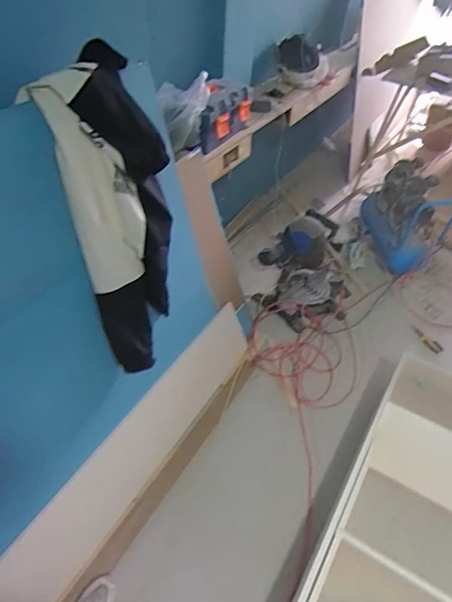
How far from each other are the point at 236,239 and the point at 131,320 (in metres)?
1.43

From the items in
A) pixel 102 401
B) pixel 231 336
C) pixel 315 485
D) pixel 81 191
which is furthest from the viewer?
pixel 231 336

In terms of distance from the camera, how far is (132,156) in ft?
3.81

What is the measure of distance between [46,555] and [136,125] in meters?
1.31

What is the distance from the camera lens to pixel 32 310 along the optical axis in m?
1.10

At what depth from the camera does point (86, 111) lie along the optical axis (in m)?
1.10

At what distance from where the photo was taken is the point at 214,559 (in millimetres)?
1406

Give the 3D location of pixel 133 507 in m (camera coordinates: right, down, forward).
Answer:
(-0.316, 0.704, 1.455)

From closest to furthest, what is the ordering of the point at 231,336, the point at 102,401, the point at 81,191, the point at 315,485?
1. the point at 81,191
2. the point at 102,401
3. the point at 315,485
4. the point at 231,336

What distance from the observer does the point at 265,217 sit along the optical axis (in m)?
2.79

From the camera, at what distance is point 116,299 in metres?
1.24

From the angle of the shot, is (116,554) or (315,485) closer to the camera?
(116,554)

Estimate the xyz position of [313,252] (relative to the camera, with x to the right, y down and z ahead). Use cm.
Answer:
(43.9, -24.4, 213.0)

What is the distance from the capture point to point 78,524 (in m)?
1.38

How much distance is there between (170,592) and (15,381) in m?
0.82

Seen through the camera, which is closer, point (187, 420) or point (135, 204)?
point (135, 204)

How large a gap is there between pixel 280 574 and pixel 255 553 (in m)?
0.10

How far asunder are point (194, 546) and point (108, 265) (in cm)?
97.1

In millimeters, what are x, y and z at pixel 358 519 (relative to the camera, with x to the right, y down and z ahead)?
(432, 712, 1387)

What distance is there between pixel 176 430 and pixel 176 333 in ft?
1.25

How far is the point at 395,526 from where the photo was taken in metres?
1.39

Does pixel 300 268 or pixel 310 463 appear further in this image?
pixel 300 268

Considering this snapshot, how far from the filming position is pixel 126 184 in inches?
45.74
